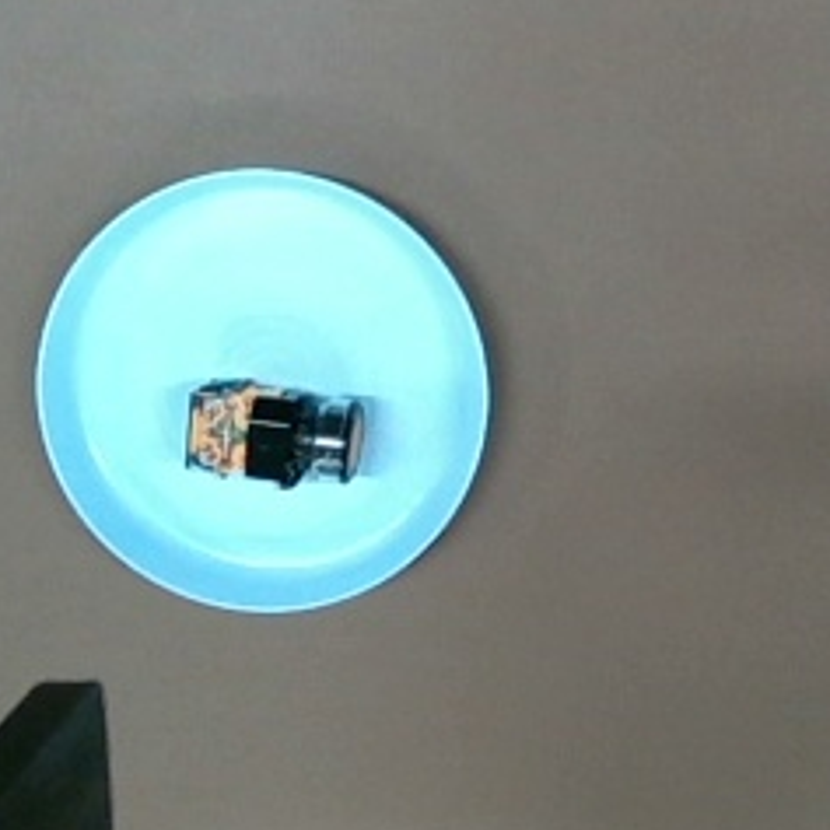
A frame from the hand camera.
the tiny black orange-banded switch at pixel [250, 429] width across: 0.035 metres
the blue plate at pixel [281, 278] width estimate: 0.186 metres
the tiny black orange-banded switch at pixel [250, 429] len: 0.069 metres
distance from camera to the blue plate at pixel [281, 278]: 0.565 metres
